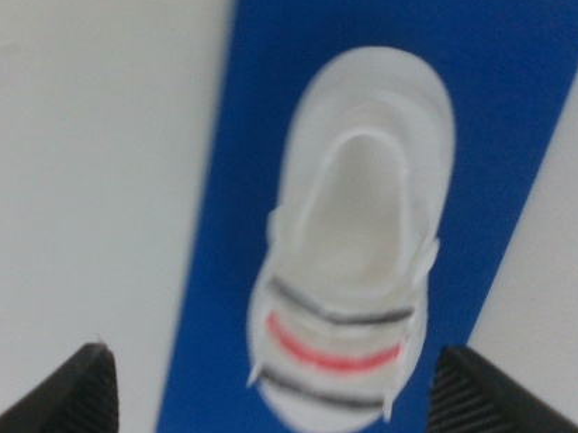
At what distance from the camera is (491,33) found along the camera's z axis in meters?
0.188

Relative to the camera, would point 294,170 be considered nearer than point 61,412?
No

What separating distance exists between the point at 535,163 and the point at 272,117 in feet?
0.261

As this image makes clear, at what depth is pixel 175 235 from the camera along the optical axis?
220mm

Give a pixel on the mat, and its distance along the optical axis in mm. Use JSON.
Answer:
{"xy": [516, 70], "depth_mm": 190}

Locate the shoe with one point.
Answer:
(355, 295)

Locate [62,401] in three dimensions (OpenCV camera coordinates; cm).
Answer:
(-3.3, 2.7, 8.9)

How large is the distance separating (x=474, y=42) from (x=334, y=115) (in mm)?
44

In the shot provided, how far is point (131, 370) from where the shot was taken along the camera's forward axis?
0.239m

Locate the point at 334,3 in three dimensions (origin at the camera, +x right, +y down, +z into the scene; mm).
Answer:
(13, -63, 191)

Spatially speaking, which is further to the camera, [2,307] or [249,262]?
[2,307]

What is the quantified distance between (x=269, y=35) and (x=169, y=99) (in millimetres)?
38

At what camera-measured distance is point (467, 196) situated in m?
0.203

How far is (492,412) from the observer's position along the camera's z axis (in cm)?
9.6

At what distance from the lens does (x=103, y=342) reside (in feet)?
0.780

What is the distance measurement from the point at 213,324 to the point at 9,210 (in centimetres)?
8.6

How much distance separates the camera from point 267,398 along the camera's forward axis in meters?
0.232

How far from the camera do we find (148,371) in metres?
0.238

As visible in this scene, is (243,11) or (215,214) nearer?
(243,11)
